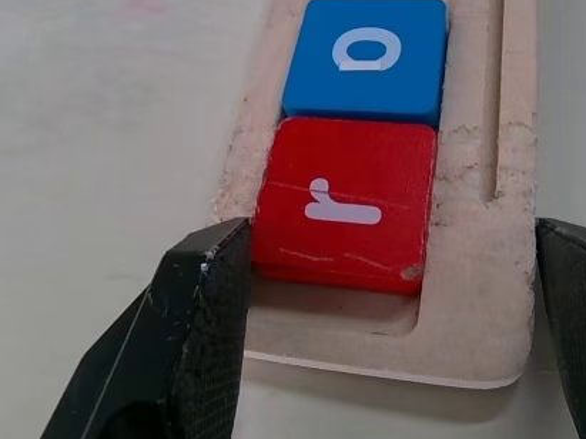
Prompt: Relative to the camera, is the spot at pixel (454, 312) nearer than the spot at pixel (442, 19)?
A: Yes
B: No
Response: A

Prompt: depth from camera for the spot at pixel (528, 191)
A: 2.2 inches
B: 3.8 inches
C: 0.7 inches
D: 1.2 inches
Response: B

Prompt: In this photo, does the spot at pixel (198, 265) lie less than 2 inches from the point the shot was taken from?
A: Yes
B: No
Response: B

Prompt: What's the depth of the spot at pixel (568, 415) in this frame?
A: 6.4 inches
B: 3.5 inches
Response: B

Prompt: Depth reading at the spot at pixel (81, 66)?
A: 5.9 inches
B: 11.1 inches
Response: A

